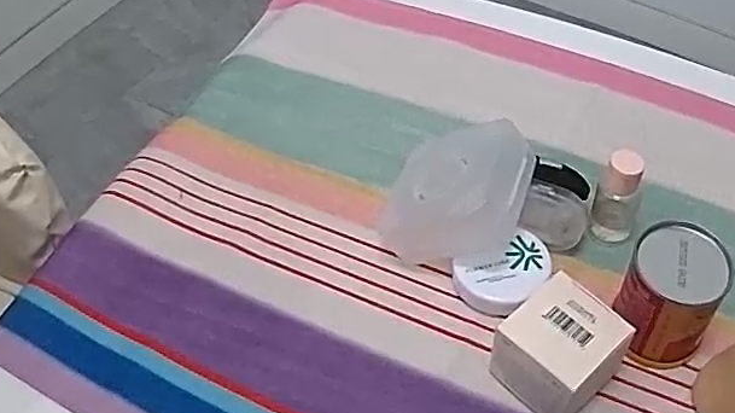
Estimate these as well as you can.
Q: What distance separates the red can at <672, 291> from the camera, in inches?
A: 13.7 inches.
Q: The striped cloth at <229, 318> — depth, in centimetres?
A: 41.6 centimetres or so.
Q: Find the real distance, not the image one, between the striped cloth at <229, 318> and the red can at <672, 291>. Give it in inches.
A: roughly 9.5 inches
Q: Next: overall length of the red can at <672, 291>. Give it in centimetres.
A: close to 7.9 centimetres
